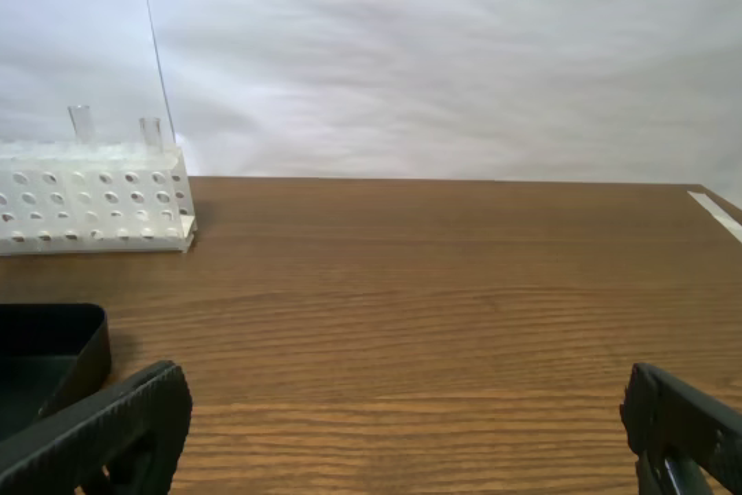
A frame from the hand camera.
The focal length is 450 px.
How far are the pincers' tips from the tray located at [39, 345]? Answer in mm. Leave out the unit.
=> 335
